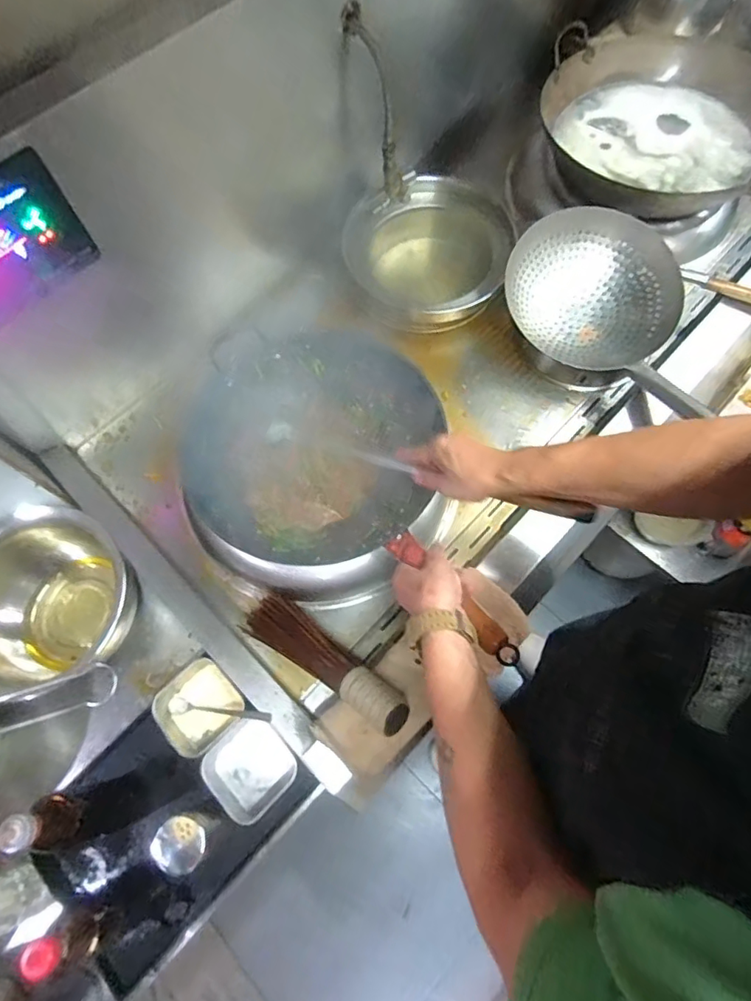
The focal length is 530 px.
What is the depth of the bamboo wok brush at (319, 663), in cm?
73.5
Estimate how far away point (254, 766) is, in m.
0.729
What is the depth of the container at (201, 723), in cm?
78.4
